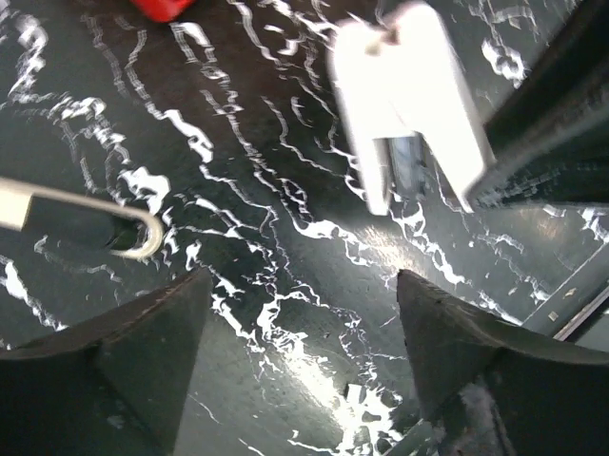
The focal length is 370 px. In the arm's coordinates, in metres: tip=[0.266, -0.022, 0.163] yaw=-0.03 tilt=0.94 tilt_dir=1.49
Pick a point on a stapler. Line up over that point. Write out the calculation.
Stapler: pixel (402, 94)
Spot straight below the gripper: (289, 268)
Gap right in the picture ≈ 0.036 m
Gap up in the picture ≈ 0.070 m
Picture right, in the arm's axes = (cos(yaw), sin(yaw)) = (cos(-0.03), sin(-0.03)) = (1.000, -0.030)
Picture up, in the arm's axes = (-sin(yaw), cos(yaw)) = (0.030, 1.000)
Move = gap right × picture right + gap up × picture up = 0.036 × (1.000, -0.030) + 0.070 × (0.030, 1.000) = (0.038, 0.069) m
Goal = tip + move = (0.266, -0.022) + (0.038, 0.069) = (0.304, 0.047) m
Distance to move = √(0.038² + 0.069²) = 0.079 m
Already lined up (within 0.02 m)? 0.079 ≥ 0.02, so no
